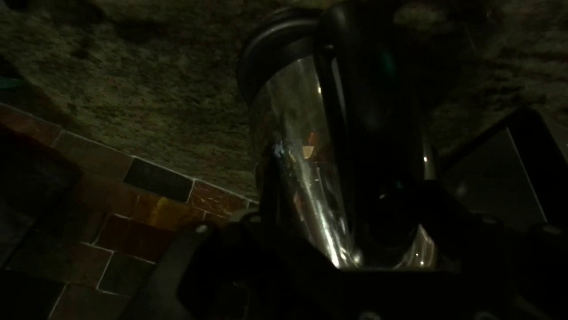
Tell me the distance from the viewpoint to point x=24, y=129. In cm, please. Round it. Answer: 44
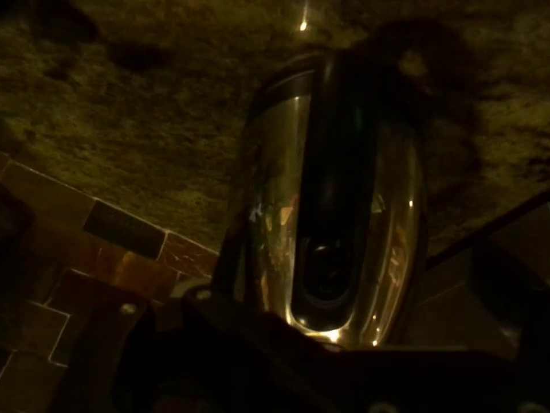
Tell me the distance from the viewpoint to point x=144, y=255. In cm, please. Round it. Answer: 52
